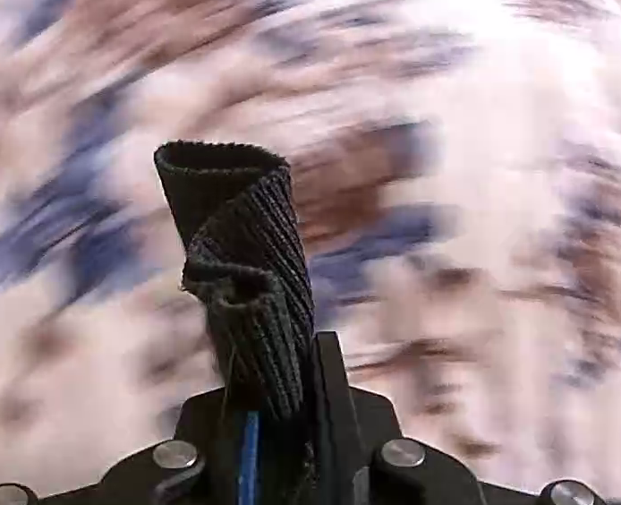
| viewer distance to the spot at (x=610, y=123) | 466mm |
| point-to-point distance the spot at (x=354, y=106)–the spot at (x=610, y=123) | 285mm |
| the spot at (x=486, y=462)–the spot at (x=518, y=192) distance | 193mm |
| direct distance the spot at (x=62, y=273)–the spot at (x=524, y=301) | 273mm |
